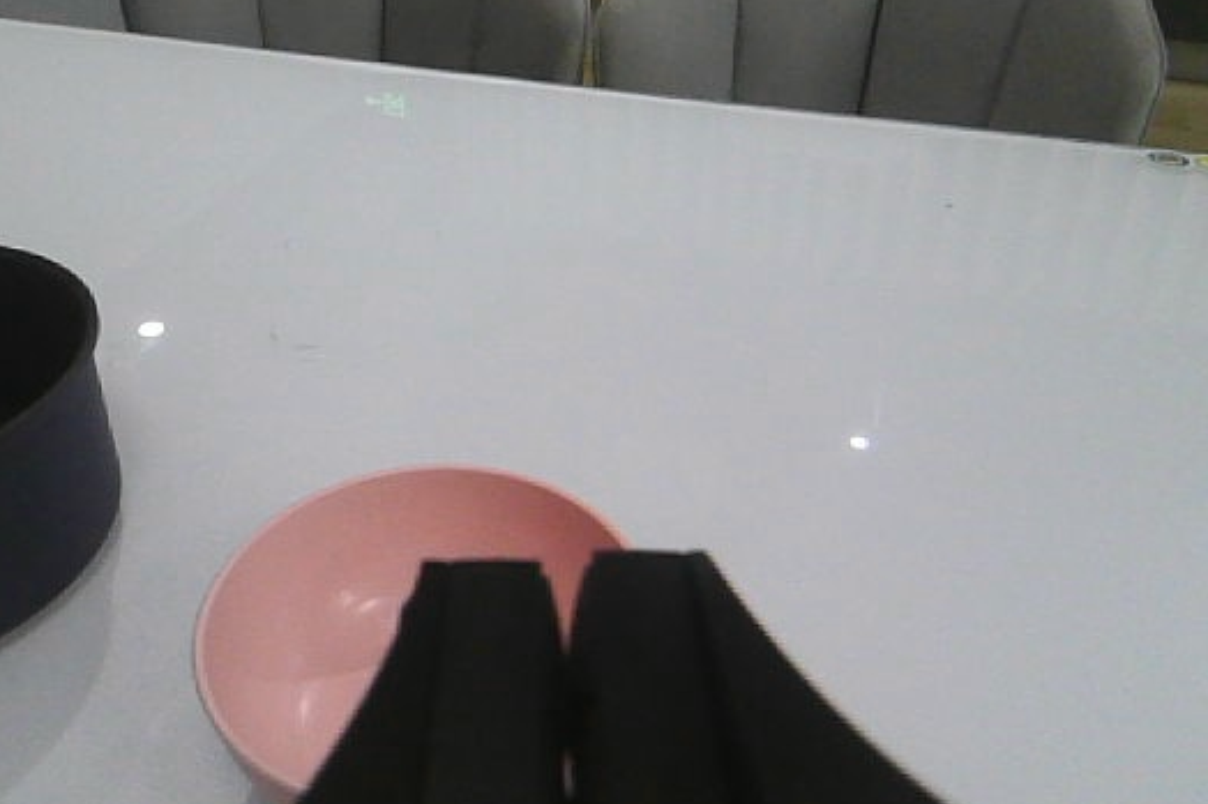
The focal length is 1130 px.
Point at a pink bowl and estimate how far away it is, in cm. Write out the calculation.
Position in the image: (298, 623)
Edge pixels: (205, 704), (554, 491)
Size in the image = √((554 - 205)² + (704 - 491)²) = 409 px
True size ≈ 12.9 cm
Distance = focal length × true size / size in the image = 1130 × 12.9 / 409 = 35.6 cm
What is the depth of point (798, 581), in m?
0.425
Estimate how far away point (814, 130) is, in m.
0.794
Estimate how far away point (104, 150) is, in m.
0.759
